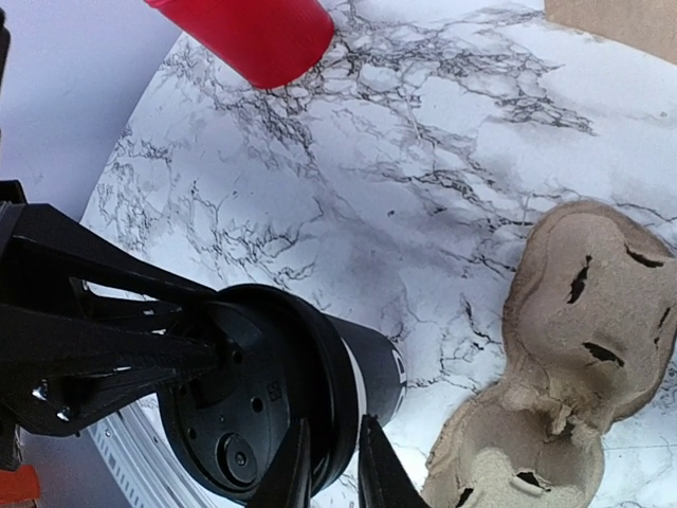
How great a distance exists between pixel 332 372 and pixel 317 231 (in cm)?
16.0

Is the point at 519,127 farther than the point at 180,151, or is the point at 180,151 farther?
the point at 180,151

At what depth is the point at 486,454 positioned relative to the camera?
0.132m

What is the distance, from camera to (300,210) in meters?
0.268

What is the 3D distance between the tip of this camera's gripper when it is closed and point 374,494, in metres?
0.032

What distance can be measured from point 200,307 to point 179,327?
0.052 ft

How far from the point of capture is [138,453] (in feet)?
1.009

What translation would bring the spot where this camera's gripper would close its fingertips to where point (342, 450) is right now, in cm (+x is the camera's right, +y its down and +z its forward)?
(0.3, 0.8, 0.6)

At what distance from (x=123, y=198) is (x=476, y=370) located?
0.438m

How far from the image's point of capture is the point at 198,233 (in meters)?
0.321

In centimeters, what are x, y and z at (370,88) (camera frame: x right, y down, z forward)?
(3.2, -12.6, 26.3)

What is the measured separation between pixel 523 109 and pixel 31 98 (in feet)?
1.939

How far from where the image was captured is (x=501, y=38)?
21.8 centimetres

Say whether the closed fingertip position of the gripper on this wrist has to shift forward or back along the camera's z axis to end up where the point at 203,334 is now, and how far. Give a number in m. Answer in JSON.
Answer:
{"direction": "forward", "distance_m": 0.029}

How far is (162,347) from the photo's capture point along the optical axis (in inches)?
4.02

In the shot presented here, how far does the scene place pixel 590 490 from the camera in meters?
0.134

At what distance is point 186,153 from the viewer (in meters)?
0.361

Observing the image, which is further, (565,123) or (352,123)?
(352,123)

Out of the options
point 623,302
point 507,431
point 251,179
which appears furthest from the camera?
point 251,179

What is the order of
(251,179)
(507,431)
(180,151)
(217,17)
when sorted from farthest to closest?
(180,151) → (251,179) → (217,17) → (507,431)

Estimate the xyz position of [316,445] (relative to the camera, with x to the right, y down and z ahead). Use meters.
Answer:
(-0.004, 0.057, 0.098)

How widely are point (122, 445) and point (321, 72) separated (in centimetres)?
43.6

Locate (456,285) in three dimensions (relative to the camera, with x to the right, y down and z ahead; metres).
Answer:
(0.073, 0.020, 0.203)

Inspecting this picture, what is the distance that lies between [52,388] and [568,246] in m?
0.218

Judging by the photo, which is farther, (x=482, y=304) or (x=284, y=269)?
(x=284, y=269)

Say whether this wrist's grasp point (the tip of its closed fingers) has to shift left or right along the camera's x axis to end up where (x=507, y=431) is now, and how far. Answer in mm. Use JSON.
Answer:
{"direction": "right", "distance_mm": 81}

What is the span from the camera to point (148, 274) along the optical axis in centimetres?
11.4
